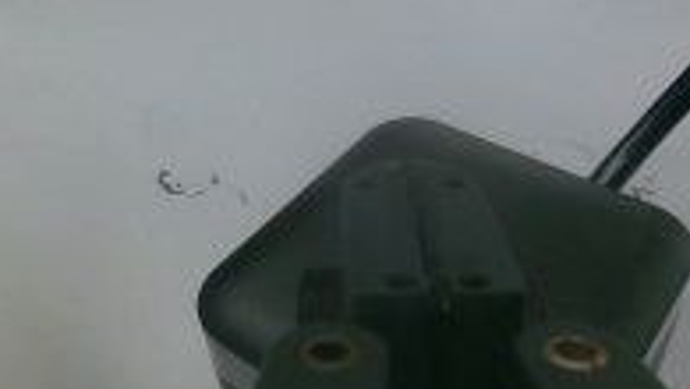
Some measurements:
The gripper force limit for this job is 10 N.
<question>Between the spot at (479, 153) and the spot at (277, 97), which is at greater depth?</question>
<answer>spot at (277, 97)</answer>
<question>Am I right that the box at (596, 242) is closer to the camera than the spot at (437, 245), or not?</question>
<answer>Nope.</answer>
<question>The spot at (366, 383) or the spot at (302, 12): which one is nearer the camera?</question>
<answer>spot at (366, 383)</answer>
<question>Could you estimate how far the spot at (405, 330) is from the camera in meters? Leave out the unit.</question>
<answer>0.077</answer>
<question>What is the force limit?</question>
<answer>10 N</answer>
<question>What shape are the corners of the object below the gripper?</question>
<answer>Its corners are rounded.</answer>
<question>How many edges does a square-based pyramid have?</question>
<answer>A square-based pyramid has eight edges.</answer>
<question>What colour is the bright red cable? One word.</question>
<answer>Black</answer>
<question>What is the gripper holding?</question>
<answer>Nothing that can be seen</answer>
